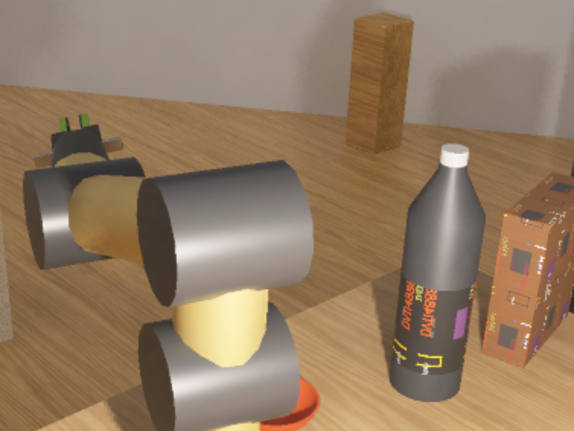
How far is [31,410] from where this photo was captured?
7.514 feet

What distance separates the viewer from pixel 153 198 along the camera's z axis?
0.801 meters

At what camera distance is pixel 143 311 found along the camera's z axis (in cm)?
272.4

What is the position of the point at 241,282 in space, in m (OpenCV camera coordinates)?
(-0.037, 0.055, 0.803)

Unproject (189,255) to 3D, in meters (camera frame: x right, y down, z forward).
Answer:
(-0.076, 0.031, 0.769)

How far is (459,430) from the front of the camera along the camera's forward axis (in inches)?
45.42

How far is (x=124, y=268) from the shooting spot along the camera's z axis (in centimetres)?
294.3

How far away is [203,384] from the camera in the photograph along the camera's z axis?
84.1cm

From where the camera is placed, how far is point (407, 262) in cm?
115.1

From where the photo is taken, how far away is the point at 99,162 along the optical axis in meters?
1.067

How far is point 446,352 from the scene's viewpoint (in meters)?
1.173
